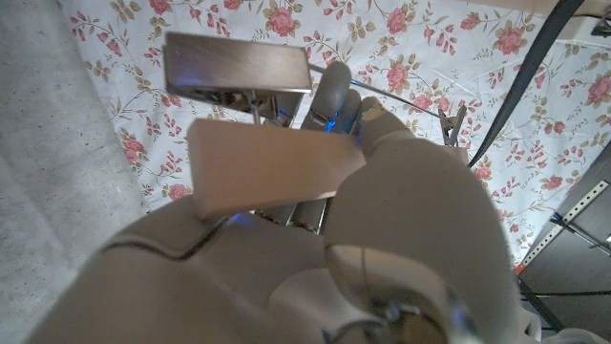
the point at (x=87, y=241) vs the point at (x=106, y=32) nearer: The point at (x=106, y=32).
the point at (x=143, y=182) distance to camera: 789 millimeters.
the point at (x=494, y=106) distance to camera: 627 millimeters.
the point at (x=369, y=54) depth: 565 millimeters.
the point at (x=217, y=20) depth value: 536 millimeters.
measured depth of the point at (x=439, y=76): 589 millimeters.
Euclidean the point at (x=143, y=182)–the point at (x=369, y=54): 869 millimeters.
